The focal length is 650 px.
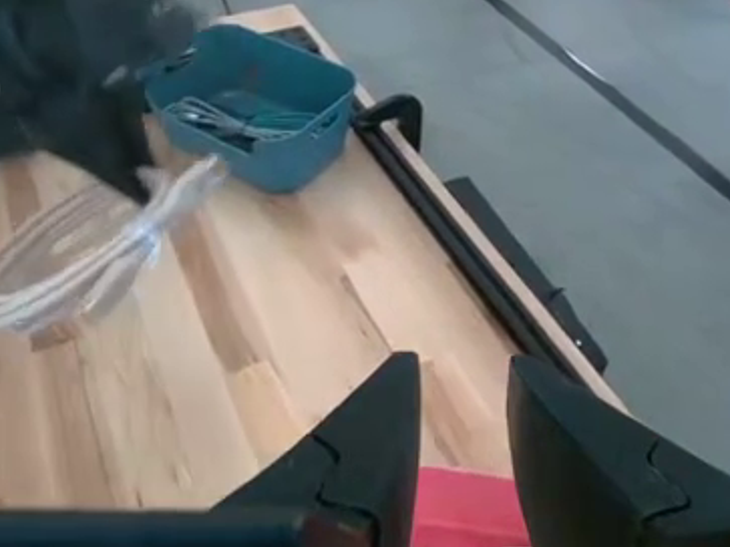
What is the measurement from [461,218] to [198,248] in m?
0.25

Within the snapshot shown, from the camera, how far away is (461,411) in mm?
503

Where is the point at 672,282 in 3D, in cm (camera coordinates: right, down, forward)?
(85.4, 2.5, 175.4)

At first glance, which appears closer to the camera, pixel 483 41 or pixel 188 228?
pixel 188 228

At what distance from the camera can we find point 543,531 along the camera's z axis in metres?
0.09

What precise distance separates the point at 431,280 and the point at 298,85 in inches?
11.05

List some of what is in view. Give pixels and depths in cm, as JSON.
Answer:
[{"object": "teal bin", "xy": [254, 105], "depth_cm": 74.6}]

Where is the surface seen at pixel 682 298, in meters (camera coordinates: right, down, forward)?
(0.864, 0.068, 1.715)

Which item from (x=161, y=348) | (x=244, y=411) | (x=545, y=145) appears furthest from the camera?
(x=545, y=145)

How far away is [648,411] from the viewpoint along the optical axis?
4.877ft

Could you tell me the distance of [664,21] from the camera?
9.134ft

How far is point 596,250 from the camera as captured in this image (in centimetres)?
183.4

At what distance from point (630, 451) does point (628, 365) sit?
1640 mm

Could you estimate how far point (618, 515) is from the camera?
63 mm

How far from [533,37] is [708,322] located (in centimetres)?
150.3

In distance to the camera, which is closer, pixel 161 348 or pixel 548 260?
pixel 161 348

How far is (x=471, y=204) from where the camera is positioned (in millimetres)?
1180

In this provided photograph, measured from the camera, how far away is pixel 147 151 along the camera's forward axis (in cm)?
43.1
